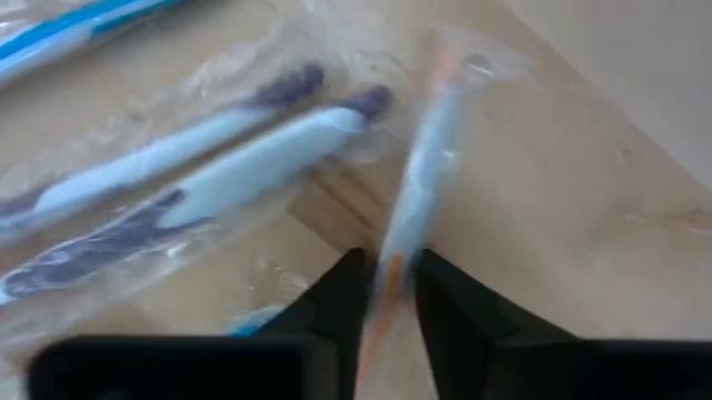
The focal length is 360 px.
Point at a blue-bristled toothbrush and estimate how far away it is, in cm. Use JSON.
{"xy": [226, 183], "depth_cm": 8.7}
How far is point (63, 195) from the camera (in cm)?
8.3
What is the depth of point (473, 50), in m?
0.10
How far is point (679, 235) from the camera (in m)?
0.11
